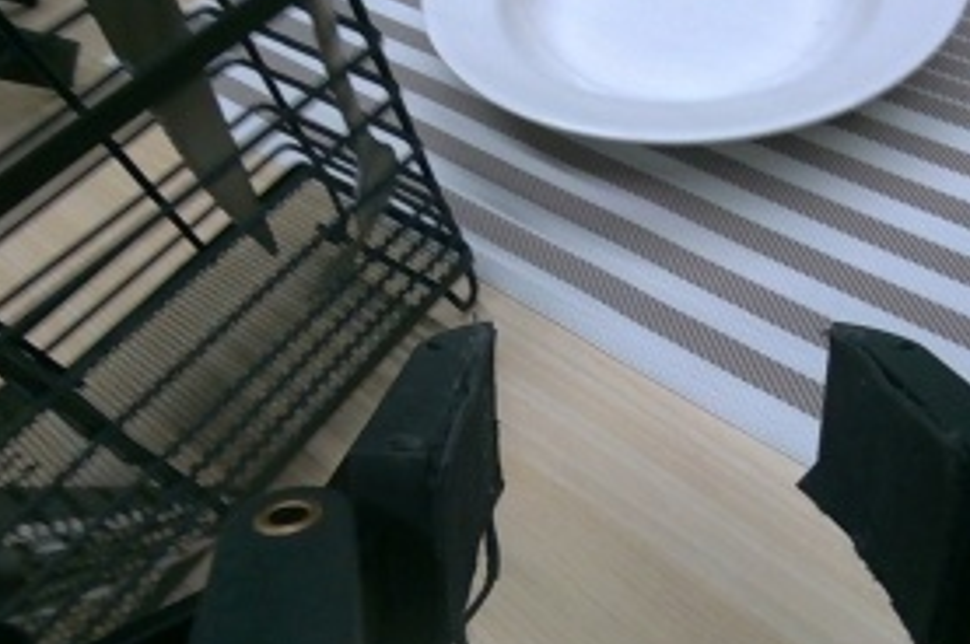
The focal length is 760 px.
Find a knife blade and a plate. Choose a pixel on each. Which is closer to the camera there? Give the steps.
Knife blade: at (201, 138), depth ≈ 20.9 cm
Plate: at (695, 5), depth ≈ 32.3 cm
Depths: 20.9 < 32.3
Closer: knife blade
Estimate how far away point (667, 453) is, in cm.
22.1
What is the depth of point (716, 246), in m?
0.260
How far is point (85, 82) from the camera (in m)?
0.355
